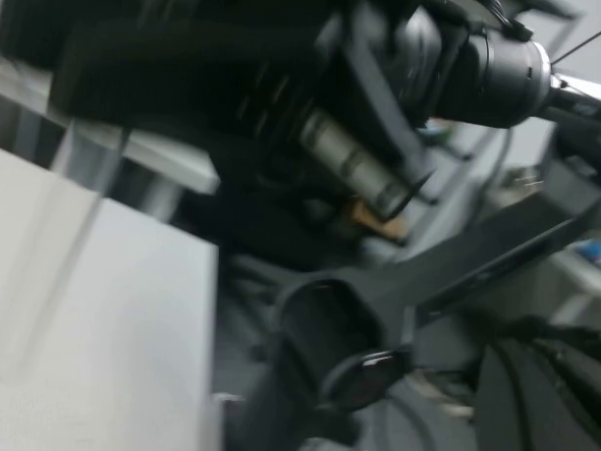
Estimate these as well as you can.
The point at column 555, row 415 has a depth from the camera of 8.2 cm.
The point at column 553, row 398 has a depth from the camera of 8.7 cm.
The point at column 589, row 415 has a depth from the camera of 8.5 cm.
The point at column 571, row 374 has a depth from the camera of 9.7 cm.
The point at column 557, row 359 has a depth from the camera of 10.2 cm.
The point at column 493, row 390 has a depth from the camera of 10.6 cm.
